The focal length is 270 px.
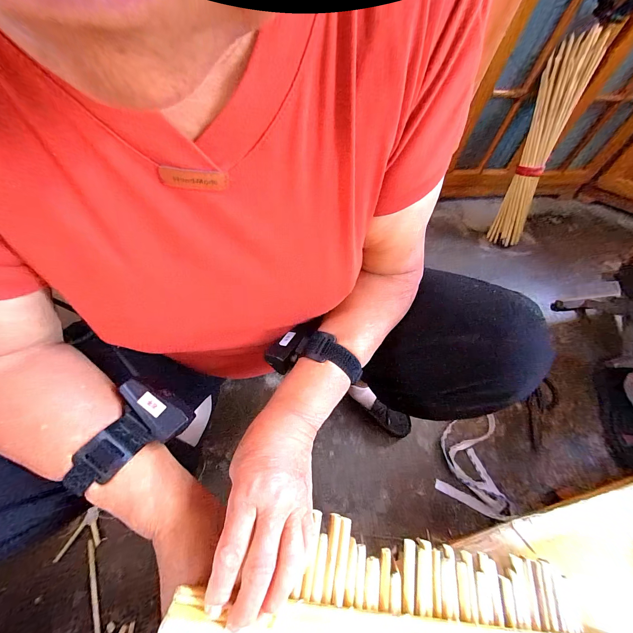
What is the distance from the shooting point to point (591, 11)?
65.3 centimetres

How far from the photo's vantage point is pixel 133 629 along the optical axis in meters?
0.444

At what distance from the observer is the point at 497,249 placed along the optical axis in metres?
0.978

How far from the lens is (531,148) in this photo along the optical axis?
830 millimetres

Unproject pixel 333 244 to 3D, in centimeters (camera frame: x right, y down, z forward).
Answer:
(1.4, -5.9, 22.6)

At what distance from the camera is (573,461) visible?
0.617m

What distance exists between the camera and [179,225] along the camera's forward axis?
7.40 inches

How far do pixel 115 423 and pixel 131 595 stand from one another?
1.493 feet

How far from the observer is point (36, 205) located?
155mm

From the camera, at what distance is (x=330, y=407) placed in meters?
0.289

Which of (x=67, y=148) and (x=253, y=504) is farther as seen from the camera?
(x=253, y=504)

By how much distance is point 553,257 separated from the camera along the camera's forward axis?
1054mm

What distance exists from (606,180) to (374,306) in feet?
5.071

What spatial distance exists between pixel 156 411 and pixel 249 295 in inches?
5.58

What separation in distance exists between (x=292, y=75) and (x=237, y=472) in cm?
27.5

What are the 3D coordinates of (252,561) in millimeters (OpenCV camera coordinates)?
(-45, 173, 193)

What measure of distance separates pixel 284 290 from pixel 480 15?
221 millimetres

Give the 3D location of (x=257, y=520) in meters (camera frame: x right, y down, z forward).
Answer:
(-0.045, 0.153, 0.206)

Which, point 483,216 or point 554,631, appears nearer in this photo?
point 554,631

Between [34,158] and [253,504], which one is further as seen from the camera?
[253,504]

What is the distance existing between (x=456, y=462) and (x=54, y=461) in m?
0.676

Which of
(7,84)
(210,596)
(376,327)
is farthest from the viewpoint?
(376,327)

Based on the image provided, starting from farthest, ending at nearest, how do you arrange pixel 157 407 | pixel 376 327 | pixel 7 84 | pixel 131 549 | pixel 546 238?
pixel 546 238, pixel 131 549, pixel 376 327, pixel 157 407, pixel 7 84
